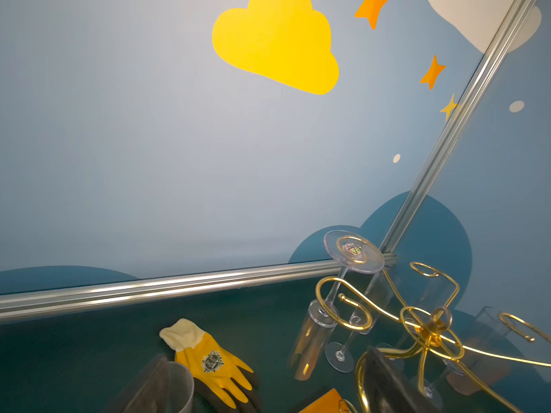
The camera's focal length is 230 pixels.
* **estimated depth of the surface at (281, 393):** 429 millimetres
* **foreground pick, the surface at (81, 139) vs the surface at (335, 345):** the surface at (81, 139)
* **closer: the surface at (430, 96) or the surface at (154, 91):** the surface at (154, 91)
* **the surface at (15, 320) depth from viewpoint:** 343 millimetres
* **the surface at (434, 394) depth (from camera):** 523 millimetres
